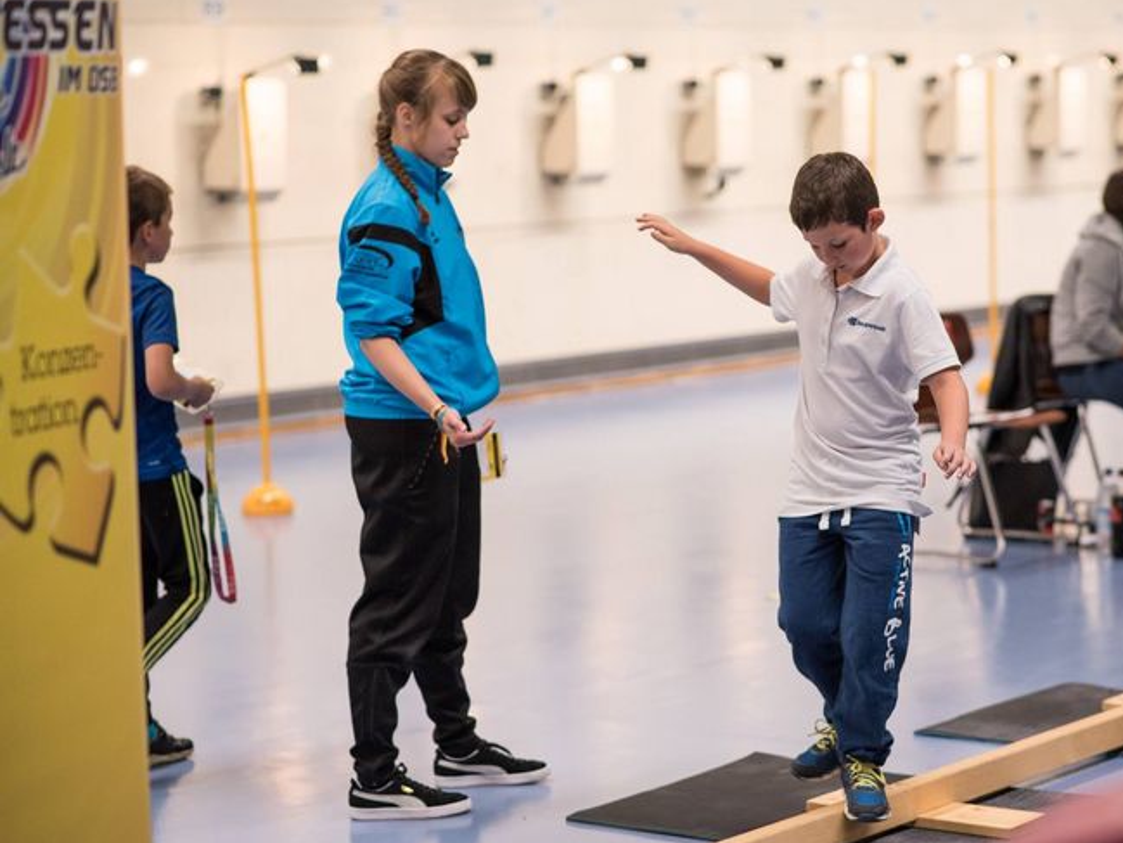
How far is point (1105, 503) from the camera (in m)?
13.54
